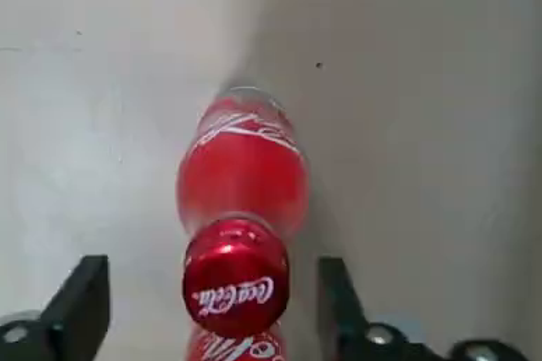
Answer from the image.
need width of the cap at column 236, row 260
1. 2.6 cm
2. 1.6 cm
1
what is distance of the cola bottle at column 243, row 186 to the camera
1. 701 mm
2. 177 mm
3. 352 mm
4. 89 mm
2
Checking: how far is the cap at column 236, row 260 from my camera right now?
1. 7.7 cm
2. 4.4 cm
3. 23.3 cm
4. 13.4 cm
4
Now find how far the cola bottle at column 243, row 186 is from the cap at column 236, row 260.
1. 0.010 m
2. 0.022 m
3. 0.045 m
3
